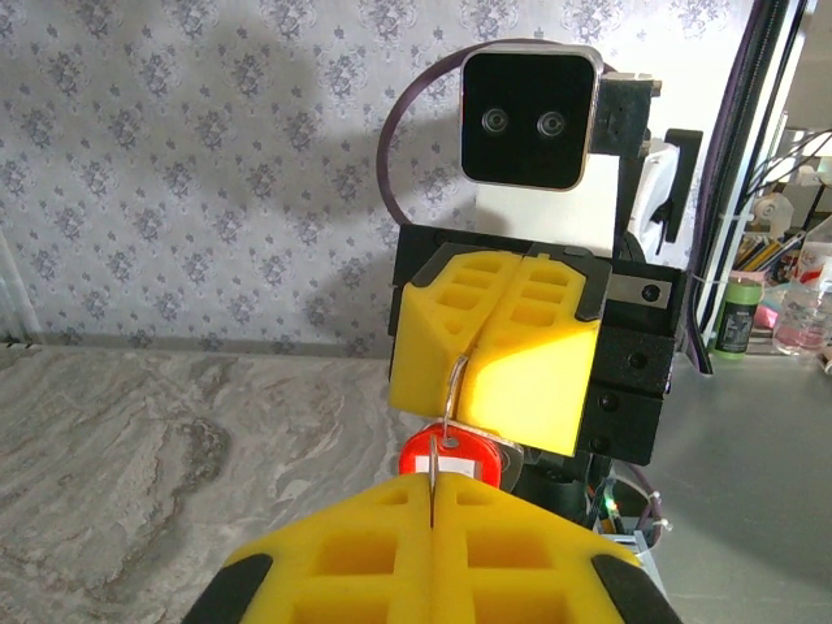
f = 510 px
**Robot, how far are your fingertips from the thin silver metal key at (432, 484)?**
12 millimeters.

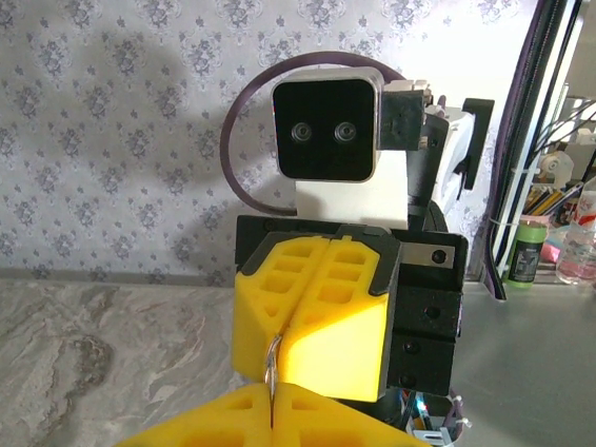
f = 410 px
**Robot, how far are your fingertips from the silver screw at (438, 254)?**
112 millimeters.

